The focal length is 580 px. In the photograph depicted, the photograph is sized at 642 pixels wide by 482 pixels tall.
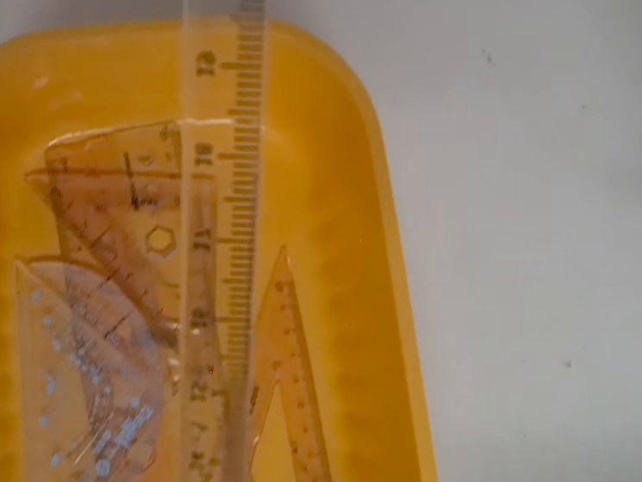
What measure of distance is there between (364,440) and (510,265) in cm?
11.1

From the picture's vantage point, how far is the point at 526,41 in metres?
0.321

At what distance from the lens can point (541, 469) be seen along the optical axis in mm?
285

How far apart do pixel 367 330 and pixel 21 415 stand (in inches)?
5.85

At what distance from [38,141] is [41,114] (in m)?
0.015

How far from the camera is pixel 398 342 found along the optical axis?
0.696 ft

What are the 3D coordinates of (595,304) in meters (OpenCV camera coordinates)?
(0.125, 0.028, 0.305)

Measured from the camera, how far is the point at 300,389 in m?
0.259

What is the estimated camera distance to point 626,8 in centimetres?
33.8

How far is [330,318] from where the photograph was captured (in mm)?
264

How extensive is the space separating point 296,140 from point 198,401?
0.199m

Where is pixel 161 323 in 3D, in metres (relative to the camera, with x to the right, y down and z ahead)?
(-0.072, 0.034, 0.247)

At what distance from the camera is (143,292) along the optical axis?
247 mm

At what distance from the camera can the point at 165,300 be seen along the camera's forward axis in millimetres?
249

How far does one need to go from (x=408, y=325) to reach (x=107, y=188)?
14.1 centimetres

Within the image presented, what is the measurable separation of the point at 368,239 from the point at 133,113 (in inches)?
4.58

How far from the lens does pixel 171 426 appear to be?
0.791 ft

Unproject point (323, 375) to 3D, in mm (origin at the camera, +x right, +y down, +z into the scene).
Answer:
(-2, 56, 261)
